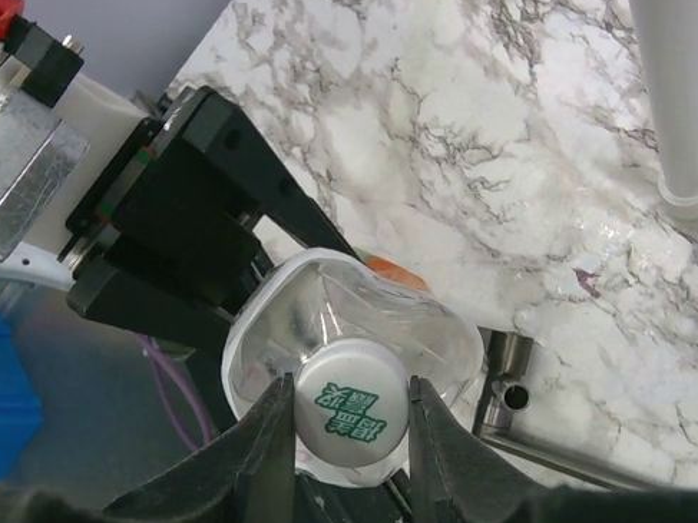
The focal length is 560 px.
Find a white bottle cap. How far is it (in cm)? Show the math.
Pixel: (350, 391)
Edges: (351, 338), (351, 466)
Size in pixels = 466 − 338 = 128 px
Real size ≈ 3.1 cm
Distance = focal length × real size / size in pixels = 560 × 3.1 / 128 = 13.6 cm
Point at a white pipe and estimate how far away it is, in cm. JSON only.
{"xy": [671, 0], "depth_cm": 15.9}
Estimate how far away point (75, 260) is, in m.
0.20
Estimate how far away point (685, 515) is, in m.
0.03
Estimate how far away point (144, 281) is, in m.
0.20
